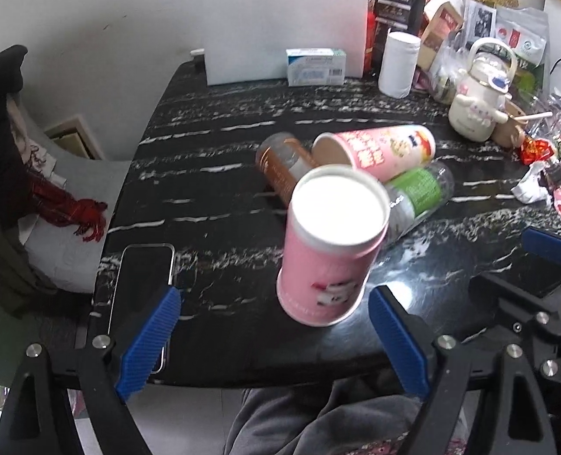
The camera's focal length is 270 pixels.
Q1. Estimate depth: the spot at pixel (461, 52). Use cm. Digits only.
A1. 33.0

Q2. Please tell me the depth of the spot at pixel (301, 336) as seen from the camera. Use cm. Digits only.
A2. 24.2

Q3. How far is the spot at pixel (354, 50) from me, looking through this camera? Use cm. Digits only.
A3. 46.4

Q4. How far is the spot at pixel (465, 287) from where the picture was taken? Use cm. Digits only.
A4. 25.2

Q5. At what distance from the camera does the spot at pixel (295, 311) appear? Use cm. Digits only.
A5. 24.0

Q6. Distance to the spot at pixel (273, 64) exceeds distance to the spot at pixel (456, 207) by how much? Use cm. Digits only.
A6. 18.1

